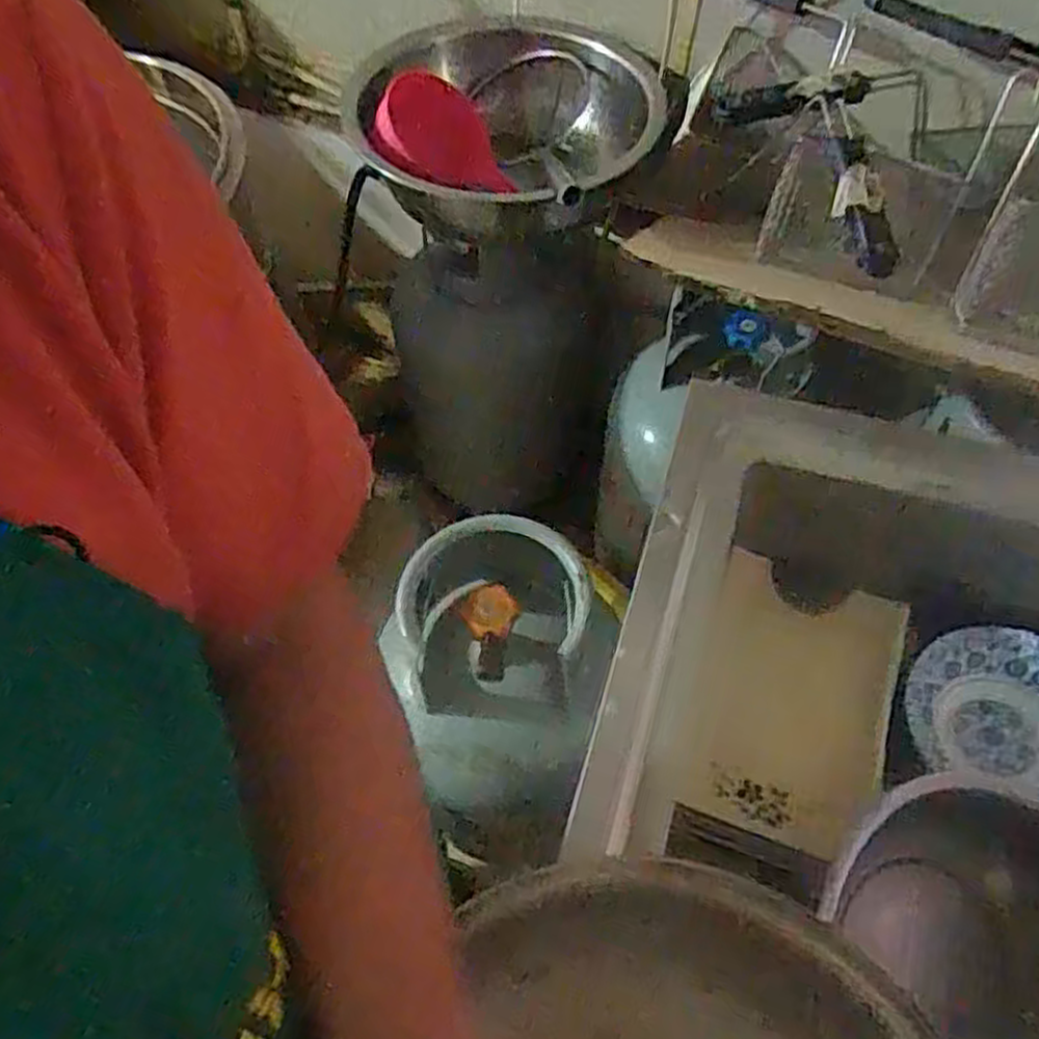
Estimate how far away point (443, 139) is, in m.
0.975
